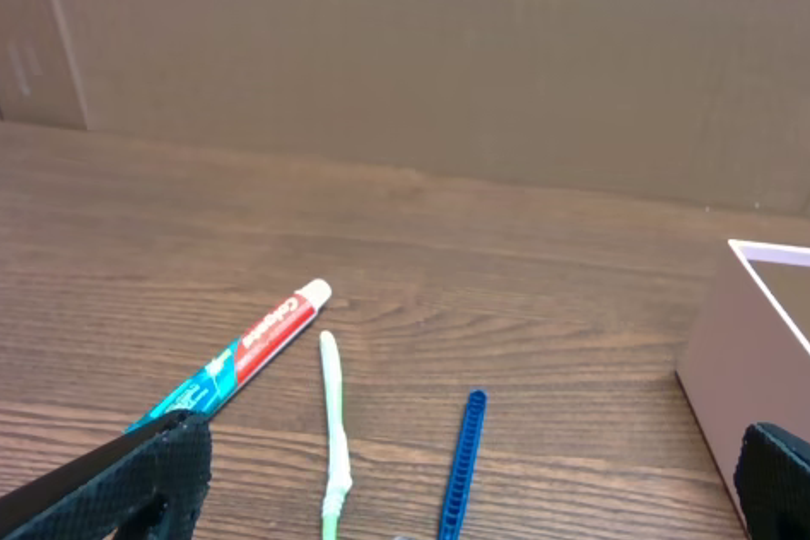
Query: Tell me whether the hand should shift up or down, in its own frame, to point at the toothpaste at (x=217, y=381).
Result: down
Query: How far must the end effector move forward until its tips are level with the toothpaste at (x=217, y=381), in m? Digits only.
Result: 0.168
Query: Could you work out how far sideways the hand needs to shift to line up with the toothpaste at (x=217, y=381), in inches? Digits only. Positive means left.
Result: +5.5
